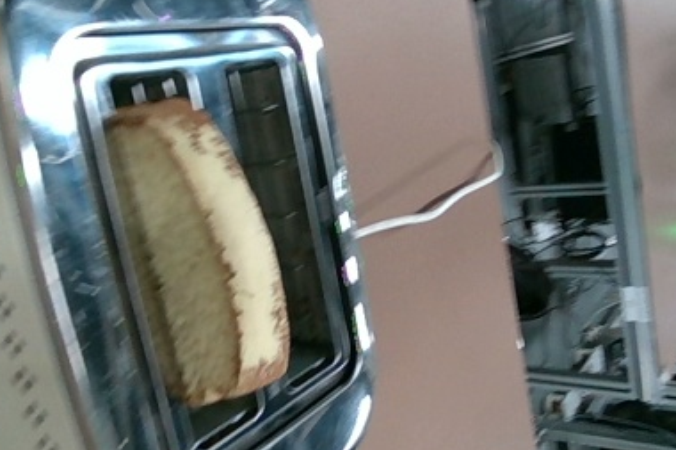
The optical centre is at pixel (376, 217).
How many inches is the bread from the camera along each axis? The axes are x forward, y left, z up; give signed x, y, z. [8.3, 2.1, -0.4]
